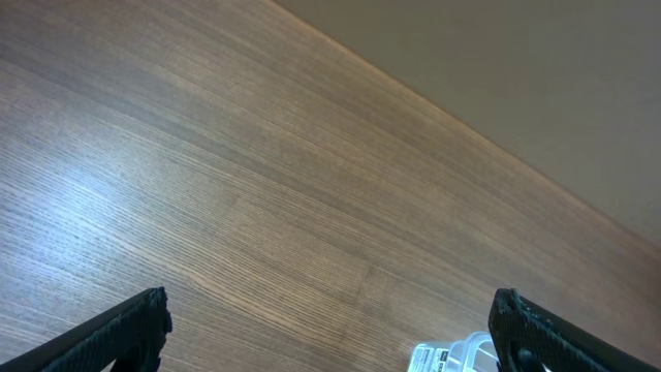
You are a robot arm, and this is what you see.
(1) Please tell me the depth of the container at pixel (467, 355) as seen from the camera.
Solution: 27.6 cm
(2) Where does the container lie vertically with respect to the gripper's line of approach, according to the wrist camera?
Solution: Down 17.5 cm
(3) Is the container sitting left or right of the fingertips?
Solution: Right
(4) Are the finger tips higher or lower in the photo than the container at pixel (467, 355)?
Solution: Higher
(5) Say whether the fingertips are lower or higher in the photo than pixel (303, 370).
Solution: Higher
